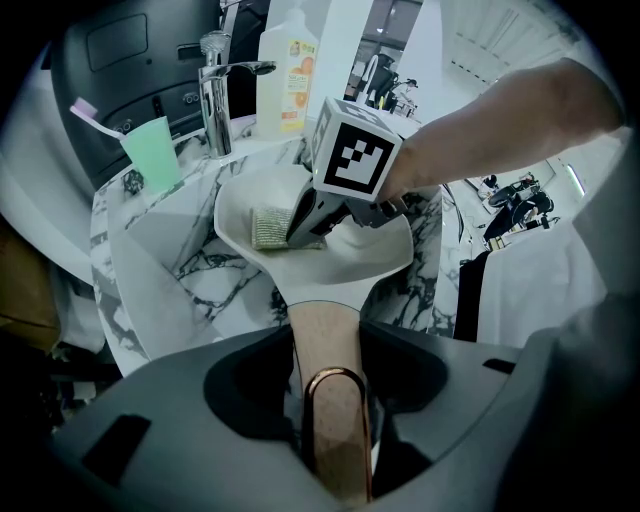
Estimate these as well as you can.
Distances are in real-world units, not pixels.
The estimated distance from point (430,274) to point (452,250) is 48 millimeters.
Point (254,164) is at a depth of 253 millimeters.
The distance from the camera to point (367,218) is 167 millimeters.
